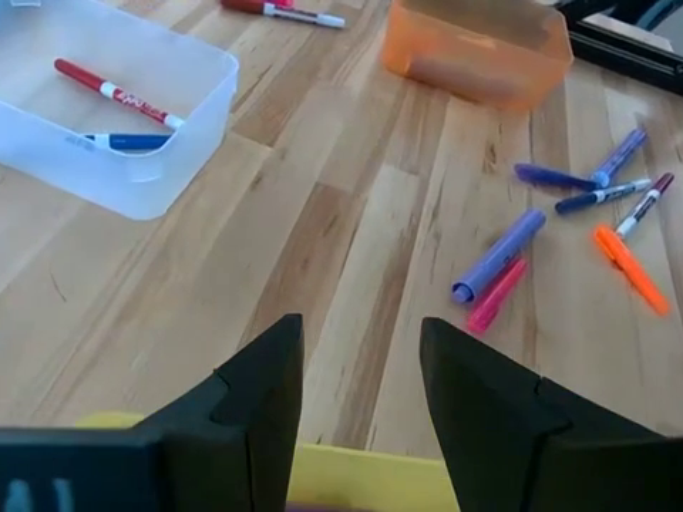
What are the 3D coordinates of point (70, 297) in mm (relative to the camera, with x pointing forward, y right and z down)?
(263, -159, 25)

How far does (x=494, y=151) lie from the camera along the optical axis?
17.61 inches

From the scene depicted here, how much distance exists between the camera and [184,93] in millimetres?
364

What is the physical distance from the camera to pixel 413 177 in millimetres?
397

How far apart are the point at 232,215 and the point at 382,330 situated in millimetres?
132

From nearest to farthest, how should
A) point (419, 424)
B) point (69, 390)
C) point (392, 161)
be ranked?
point (69, 390), point (419, 424), point (392, 161)

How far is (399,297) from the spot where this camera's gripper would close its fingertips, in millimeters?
211

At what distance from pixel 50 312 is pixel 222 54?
0.20 meters

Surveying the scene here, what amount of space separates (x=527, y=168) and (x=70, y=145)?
371mm

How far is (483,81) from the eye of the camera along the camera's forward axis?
1.565ft

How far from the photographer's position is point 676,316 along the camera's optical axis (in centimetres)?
36.9

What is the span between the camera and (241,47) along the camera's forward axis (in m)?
0.46

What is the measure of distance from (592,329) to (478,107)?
0.26 meters

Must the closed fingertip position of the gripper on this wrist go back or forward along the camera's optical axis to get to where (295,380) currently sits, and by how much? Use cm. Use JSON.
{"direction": "back", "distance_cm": 2.4}

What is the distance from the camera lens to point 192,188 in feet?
1.09

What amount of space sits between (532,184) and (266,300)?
0.916ft

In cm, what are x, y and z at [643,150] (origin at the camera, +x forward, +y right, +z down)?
(51.4, 33.3, -11.7)

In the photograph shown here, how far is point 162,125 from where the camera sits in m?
0.36

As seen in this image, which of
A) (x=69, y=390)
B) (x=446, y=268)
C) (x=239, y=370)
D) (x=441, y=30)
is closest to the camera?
(x=239, y=370)

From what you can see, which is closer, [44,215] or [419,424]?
[419,424]

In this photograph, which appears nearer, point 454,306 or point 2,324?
point 2,324

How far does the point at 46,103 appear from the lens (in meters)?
0.35

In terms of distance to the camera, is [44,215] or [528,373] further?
[44,215]

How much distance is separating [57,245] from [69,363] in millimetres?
82

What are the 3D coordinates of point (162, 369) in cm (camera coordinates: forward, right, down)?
(25.2, -9.9, 6.3)

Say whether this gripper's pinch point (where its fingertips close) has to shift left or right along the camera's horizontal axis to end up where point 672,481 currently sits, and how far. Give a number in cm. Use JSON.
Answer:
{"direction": "right", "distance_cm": 2.2}

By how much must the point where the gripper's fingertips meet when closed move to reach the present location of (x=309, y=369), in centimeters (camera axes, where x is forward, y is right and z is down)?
(16.3, -2.6, 4.7)
